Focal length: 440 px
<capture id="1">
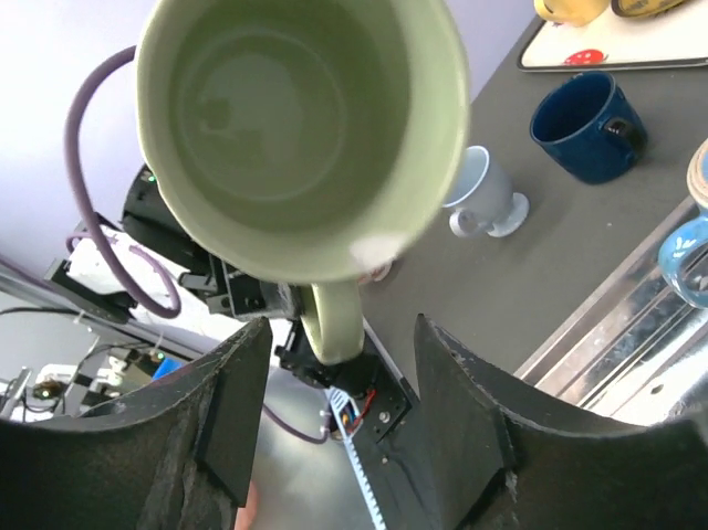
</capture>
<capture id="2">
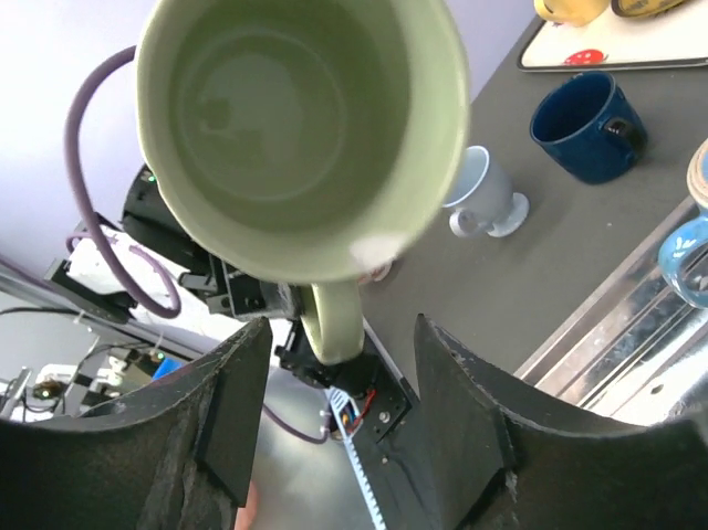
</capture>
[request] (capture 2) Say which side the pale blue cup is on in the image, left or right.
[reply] right
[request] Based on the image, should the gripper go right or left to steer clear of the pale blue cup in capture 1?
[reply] left
